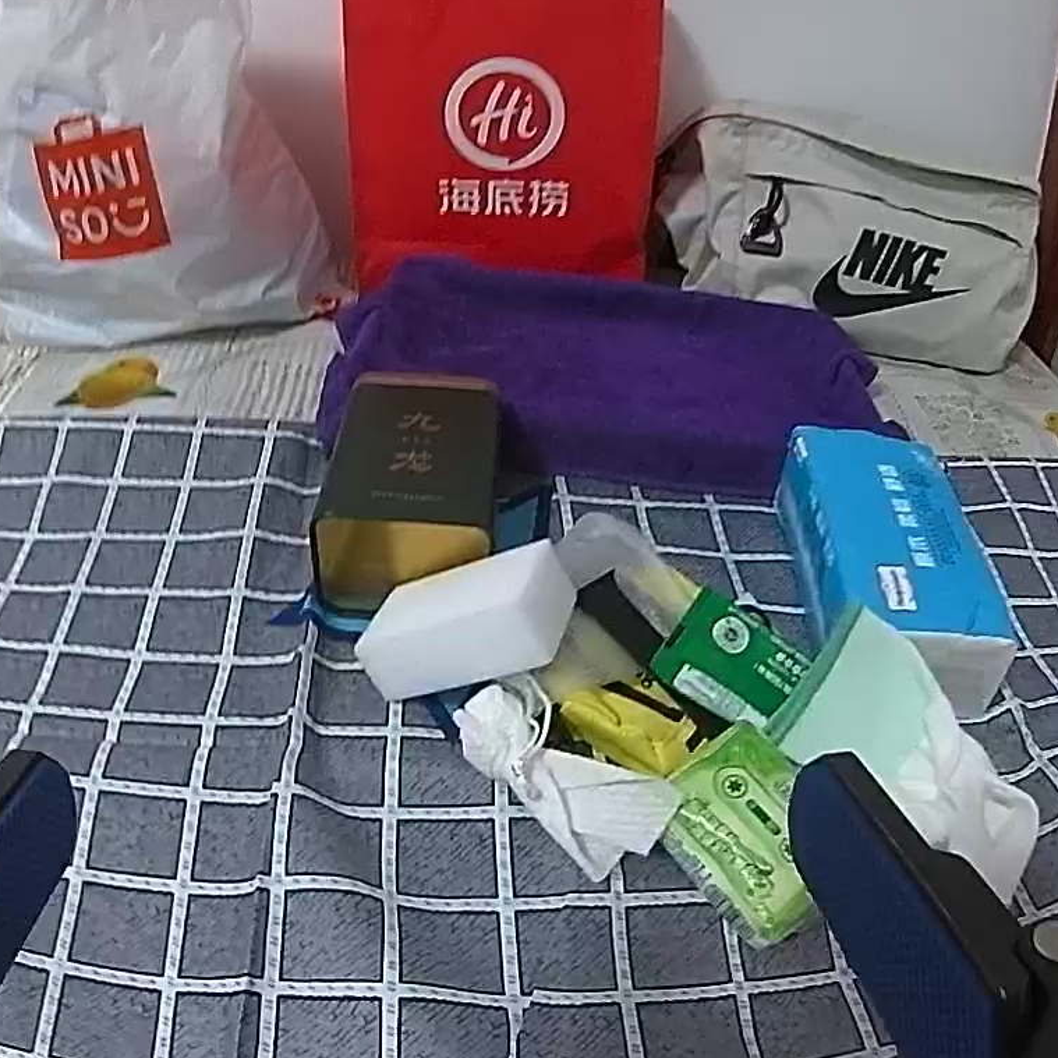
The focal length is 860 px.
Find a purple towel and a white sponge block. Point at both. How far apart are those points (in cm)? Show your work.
Purple towel: at (623, 379), depth ≈ 56.4 cm
White sponge block: at (491, 618), depth ≈ 32.1 cm
Offset in the image plane ≈ 16.8 cm
Depth offset = 56.4 - 32.1 = 24.3 cm
Straight-line distance = sqrt(offset in the image plane^2 + depth offset^2) = sqrt(16.8^2 + 24.3^2) = 29.5 cm
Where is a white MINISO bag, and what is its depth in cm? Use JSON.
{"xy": [151, 202], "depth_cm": 51.2}
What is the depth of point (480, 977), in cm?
26.3
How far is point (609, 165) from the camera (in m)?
0.585
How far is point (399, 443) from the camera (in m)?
0.402
